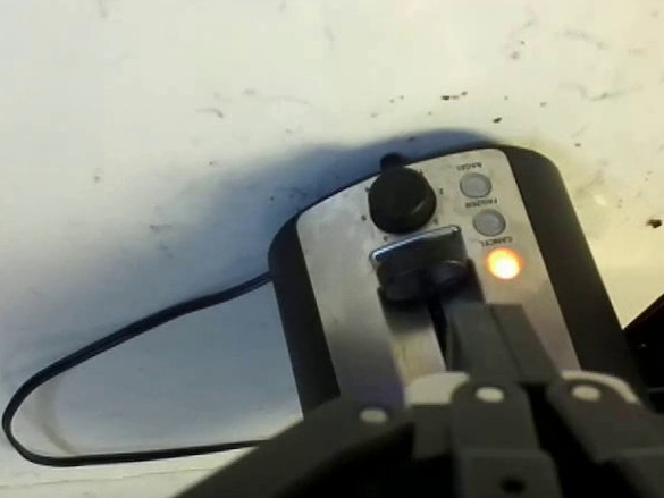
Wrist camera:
Is the lit button @ (505, 264) less than 800 millimeters from the camera?
yep
What's the camera's distance to the point at (507, 410) (mm)? Tell me briefly.
It's 123 millimeters away.
is the camera less than 200 millimeters away from the point at (129, 95)
nope
How far away from the viewer does the knob @ (402, 200) sit (mm)? Tell me briefly.
Somewhere near 332 millimeters.
How far is the knob @ (402, 200) located from the lit button @ (505, 264) (mm)? Tell me briefly.
About 48 millimeters, straight-line.
